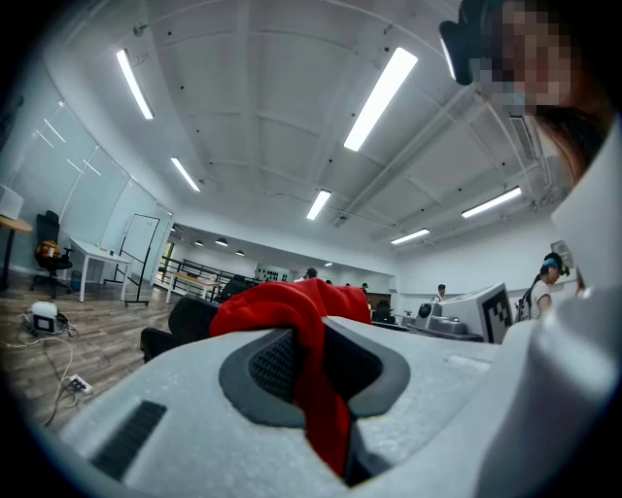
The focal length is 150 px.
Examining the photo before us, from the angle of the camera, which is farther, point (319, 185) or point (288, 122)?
point (319, 185)

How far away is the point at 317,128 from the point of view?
223.0 cm

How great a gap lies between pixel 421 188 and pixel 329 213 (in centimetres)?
268.9

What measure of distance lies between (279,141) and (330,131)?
1100mm

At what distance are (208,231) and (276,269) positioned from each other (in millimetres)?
3602

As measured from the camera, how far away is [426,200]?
3034mm

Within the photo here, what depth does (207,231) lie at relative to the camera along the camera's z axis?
4098 millimetres

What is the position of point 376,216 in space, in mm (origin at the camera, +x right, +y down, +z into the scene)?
(1977, -887, 4186)

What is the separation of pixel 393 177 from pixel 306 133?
1.92 m

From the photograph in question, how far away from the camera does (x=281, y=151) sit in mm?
2840

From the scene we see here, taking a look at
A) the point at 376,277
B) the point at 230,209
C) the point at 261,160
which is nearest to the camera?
the point at 261,160

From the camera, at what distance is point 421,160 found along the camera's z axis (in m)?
2.14

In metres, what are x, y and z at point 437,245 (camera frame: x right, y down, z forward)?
(4.274, -0.001, 4.062)

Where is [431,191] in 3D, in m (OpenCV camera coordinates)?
(2.741, -1.241, 2.669)

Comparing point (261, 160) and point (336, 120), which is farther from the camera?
point (261, 160)

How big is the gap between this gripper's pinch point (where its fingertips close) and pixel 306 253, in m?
4.68

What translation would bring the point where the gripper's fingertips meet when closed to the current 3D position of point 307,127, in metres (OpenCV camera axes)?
(-0.075, -2.187, 2.128)

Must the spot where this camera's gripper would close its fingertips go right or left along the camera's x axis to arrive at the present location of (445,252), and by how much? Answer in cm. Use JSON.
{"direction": "right", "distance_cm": 431.7}

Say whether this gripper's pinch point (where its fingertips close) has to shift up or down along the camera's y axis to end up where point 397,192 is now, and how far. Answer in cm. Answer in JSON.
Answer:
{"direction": "up", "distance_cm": 133.9}

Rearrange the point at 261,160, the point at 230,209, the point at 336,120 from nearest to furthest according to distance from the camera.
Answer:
the point at 336,120, the point at 261,160, the point at 230,209

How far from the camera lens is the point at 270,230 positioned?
182.44 inches

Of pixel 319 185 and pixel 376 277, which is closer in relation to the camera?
pixel 319 185

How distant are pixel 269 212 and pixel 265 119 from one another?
2.91 meters

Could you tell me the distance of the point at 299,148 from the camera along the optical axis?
2.72 metres

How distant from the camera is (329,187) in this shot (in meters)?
3.61

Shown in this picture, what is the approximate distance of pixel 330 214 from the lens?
15.397 ft

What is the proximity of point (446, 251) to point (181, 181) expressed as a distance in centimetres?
856.0
